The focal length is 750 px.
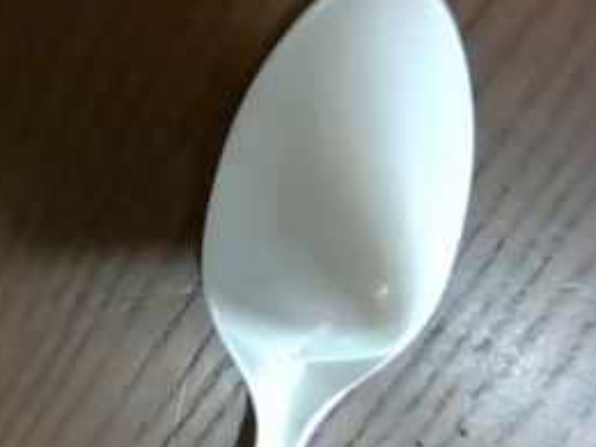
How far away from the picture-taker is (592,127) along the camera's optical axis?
0.373 ft

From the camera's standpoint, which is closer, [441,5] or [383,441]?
[441,5]

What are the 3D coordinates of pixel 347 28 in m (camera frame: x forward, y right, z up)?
(0.101, 0.006, 0.025)

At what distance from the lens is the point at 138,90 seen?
10.0 cm

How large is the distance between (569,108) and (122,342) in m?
0.072

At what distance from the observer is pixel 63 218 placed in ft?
0.340

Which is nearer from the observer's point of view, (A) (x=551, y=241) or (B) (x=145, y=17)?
(B) (x=145, y=17)

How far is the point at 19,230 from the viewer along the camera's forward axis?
0.103m

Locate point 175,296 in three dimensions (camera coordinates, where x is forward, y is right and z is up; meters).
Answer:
(0.111, -0.019, -0.011)

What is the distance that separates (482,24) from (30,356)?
80mm

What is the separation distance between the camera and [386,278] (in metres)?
0.115

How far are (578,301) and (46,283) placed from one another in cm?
8.1

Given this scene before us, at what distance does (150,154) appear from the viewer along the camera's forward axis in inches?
4.07

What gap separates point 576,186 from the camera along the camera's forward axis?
4.58 inches

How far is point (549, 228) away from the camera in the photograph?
118 millimetres

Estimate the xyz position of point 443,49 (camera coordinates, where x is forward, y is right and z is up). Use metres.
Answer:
(0.105, 0.018, 0.023)

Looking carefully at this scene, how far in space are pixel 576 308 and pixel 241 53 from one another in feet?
0.213

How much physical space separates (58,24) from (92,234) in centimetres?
2.9

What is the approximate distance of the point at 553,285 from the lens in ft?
0.397
